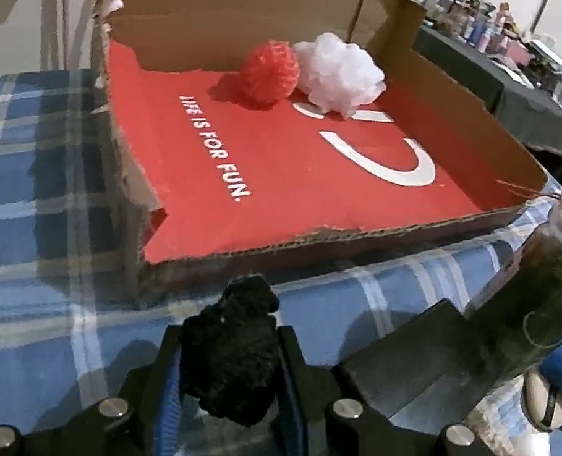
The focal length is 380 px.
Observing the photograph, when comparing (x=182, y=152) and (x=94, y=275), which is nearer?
(x=94, y=275)

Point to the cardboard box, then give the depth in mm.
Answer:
(442, 98), 390 mm

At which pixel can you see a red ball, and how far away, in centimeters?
(270, 71), 30.6 centimeters

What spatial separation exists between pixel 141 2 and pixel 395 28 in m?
0.307

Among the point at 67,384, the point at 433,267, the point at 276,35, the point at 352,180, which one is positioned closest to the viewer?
the point at 67,384

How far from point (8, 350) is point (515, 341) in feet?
0.792

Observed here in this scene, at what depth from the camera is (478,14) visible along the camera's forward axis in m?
1.294

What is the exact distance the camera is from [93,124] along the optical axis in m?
0.257

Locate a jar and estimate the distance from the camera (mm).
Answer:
(549, 295), 144 mm

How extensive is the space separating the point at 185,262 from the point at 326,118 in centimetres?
26.5

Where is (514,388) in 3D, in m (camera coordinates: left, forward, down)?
(-0.156, 0.197, 0.101)

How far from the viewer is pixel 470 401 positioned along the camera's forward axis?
0.110 m

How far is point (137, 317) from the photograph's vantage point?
0.162 m

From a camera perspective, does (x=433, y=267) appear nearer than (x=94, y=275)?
No

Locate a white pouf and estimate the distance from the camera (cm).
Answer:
(342,73), 34.4 cm

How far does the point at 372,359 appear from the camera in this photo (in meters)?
0.110

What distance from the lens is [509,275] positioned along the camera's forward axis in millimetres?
170

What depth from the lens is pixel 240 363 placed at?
0.329ft

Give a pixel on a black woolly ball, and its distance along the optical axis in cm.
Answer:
[233, 357], 10.1 cm

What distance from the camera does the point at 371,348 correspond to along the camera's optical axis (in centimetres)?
11.3

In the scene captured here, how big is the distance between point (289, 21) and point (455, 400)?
378 millimetres

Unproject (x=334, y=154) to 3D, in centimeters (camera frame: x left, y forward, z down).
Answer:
(-4.6, 31.4, -6.1)
